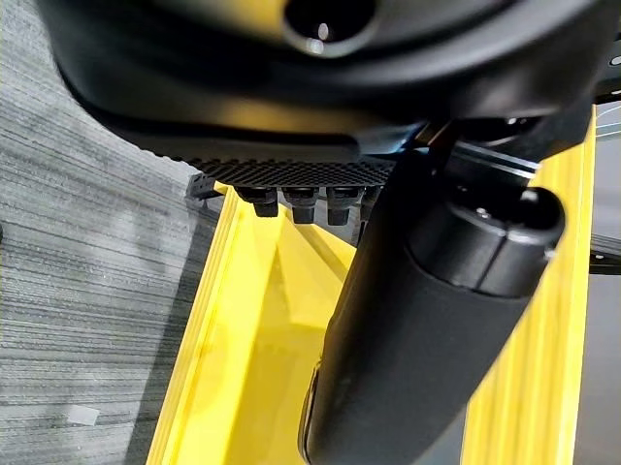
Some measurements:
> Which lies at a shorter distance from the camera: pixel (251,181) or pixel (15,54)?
pixel (251,181)
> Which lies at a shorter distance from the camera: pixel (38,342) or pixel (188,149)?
pixel (188,149)
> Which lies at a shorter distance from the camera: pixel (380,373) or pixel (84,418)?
pixel (380,373)
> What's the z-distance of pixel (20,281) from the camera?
39.7 centimetres
